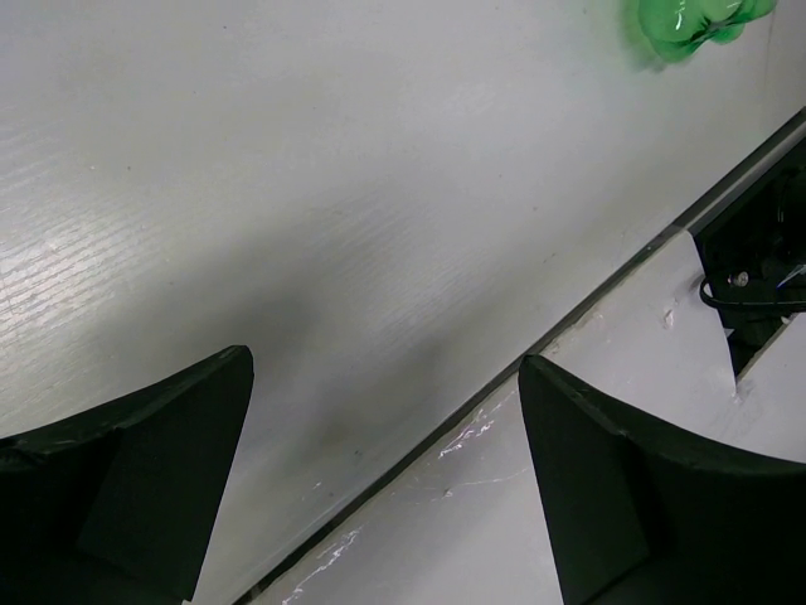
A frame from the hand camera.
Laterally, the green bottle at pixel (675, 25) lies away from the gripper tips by 14.9 cm to the right.
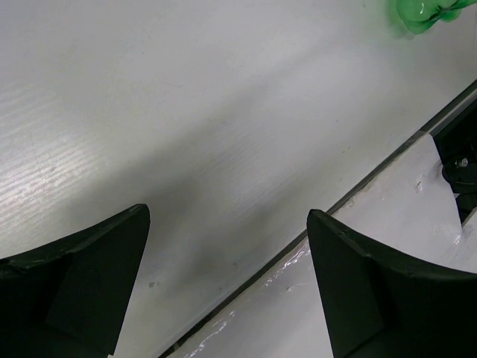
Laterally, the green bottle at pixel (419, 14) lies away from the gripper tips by 16.8 cm to the right.
